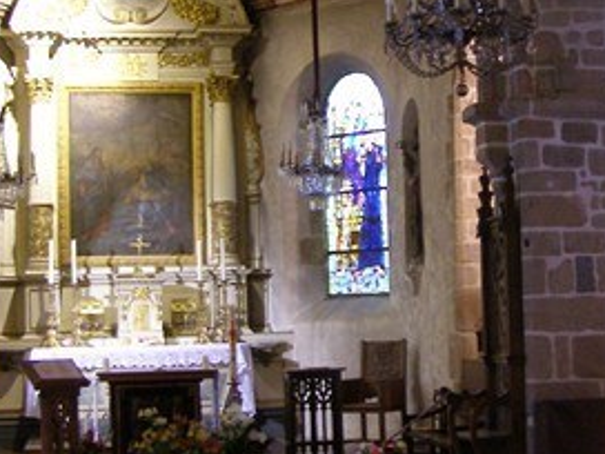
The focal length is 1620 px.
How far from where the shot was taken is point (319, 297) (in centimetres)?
1819

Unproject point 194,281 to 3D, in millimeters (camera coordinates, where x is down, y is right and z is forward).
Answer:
(603, -1191, 18145)

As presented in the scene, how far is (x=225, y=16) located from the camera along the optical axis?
60.0ft

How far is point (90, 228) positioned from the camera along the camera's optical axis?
18.3m

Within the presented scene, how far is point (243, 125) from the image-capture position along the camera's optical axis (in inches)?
732

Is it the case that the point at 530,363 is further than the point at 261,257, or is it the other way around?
the point at 261,257

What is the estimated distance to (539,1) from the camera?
1123cm

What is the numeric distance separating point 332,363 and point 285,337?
594mm

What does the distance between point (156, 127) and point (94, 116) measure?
702 mm

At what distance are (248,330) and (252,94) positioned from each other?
2750 mm

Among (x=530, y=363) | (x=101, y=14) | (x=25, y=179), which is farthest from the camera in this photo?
(x=101, y=14)

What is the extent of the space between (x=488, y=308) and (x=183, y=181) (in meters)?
7.44

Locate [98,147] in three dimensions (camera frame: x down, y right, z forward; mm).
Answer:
(-890, -2277, 18393)

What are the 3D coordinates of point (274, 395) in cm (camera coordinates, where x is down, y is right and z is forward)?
(183, -30, 1781)

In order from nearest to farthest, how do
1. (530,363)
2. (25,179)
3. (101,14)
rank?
(530,363) < (25,179) < (101,14)

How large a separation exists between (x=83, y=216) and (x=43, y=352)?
2.08m

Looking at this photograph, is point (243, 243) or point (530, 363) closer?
point (530, 363)

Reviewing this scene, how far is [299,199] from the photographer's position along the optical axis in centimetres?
1829

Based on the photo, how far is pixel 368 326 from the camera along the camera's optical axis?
17.3 metres

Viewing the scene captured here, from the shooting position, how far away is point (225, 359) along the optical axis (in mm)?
16911

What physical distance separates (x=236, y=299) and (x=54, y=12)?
3.77 metres

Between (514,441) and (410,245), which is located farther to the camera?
(410,245)

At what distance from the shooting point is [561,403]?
11.0 m
